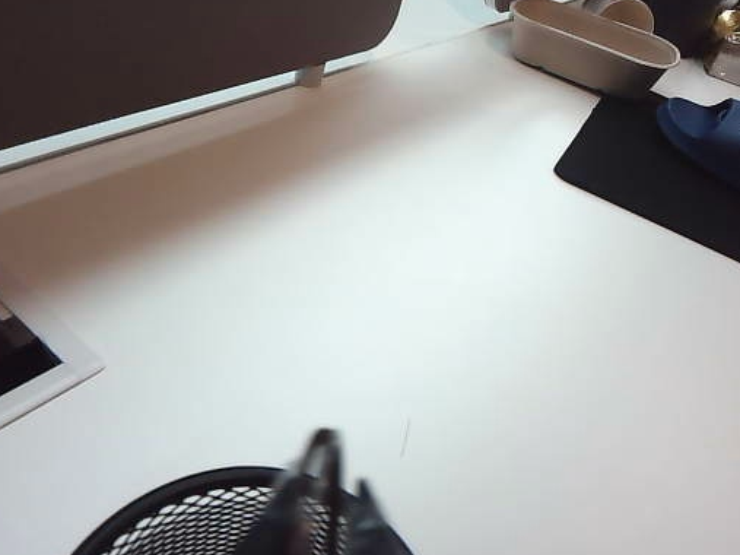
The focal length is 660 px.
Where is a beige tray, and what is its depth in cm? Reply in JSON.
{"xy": [607, 56], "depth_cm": 68.3}
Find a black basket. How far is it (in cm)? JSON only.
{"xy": [174, 536], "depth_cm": 16.6}
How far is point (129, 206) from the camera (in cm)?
39.3
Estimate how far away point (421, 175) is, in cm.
50.4
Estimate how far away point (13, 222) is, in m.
0.36
